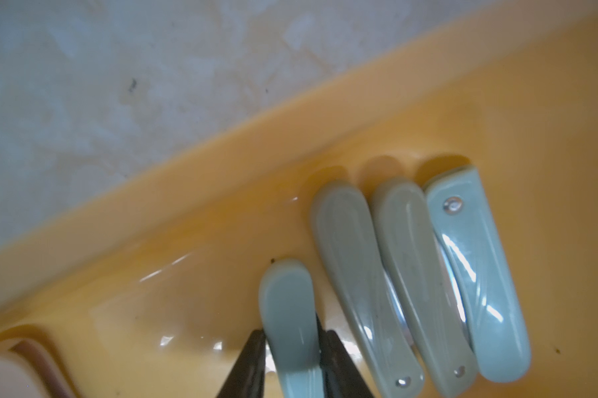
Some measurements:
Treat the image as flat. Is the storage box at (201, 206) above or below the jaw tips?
Above
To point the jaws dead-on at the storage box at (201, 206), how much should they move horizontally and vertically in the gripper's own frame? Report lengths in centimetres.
3.1cm left / 5.0cm up
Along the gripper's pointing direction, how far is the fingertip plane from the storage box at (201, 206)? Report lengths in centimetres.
Around 1.3cm
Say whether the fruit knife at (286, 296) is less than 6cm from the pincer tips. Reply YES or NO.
YES
